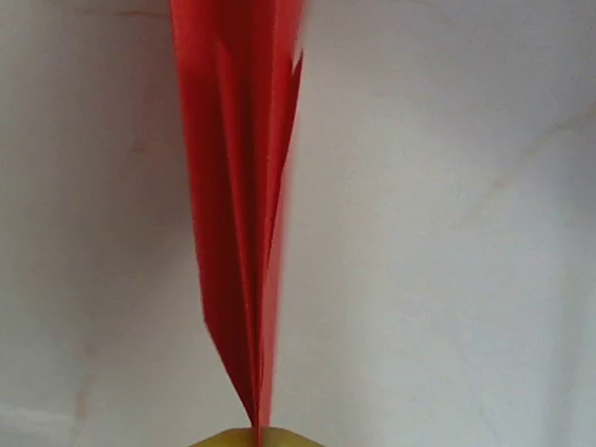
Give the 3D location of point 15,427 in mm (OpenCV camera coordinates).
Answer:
(-77, 56, 144)

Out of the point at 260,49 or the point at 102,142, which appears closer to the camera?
the point at 260,49

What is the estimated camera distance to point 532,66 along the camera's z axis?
22.3 centimetres

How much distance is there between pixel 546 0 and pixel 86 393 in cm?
21.3

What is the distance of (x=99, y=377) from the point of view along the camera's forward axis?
155 mm

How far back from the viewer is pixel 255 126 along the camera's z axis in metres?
0.096

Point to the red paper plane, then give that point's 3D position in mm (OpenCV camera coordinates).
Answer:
[240, 130], at (-10, -16, 96)

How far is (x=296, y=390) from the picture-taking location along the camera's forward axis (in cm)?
19.0

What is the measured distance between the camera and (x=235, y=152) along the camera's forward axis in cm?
9.5

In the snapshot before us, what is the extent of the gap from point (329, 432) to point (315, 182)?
0.297 ft

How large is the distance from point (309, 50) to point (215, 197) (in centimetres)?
9.4

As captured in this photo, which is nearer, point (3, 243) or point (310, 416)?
point (3, 243)

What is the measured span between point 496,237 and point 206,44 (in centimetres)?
16.5

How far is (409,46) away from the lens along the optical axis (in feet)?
0.633

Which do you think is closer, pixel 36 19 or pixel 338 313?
pixel 36 19

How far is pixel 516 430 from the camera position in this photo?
0.254 m

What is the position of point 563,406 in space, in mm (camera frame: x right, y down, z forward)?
(125, 86, 268)

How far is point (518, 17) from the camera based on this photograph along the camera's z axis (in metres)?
0.216
